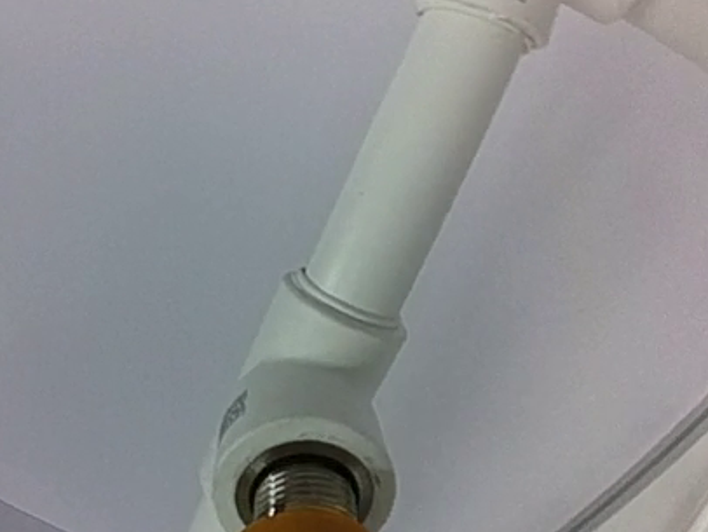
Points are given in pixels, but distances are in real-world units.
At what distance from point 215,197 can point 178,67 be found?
110 millimetres

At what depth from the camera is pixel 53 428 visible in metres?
0.666

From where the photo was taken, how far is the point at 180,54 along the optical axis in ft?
1.346

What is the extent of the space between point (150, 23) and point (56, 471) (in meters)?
0.616

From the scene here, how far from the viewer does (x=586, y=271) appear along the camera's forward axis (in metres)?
0.462

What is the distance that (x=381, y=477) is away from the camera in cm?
11.8

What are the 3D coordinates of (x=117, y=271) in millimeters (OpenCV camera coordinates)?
(-216, 2, 523)

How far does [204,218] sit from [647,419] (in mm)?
453

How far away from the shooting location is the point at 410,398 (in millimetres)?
557

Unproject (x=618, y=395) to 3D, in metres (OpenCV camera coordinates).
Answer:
(0.249, 0.116, 0.519)

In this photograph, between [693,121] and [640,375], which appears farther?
[640,375]

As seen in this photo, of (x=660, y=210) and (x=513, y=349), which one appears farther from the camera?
(x=513, y=349)

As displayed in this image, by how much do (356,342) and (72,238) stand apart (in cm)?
45.5

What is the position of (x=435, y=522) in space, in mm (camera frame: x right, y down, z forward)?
(98, 297, 654)

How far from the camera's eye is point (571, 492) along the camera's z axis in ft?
1.956

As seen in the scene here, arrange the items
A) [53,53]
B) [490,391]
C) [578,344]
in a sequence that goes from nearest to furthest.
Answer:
1. [53,53]
2. [578,344]
3. [490,391]

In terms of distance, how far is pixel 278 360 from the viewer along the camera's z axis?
0.135 meters

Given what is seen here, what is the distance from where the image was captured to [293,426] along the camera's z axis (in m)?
0.115

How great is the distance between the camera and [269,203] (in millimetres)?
468

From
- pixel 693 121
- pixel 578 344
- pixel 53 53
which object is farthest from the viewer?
pixel 578 344

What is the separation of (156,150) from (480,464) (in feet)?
1.432

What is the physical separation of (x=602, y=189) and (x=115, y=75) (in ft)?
1.233

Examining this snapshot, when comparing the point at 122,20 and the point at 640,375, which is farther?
the point at 640,375
